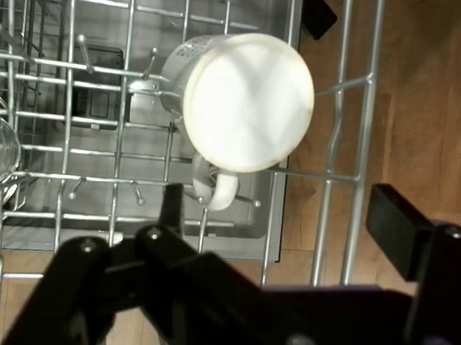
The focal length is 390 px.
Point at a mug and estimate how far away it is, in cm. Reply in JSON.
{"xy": [248, 104], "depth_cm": 22.4}
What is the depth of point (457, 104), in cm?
107.0
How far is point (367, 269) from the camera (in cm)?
104.3
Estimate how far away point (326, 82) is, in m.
0.974
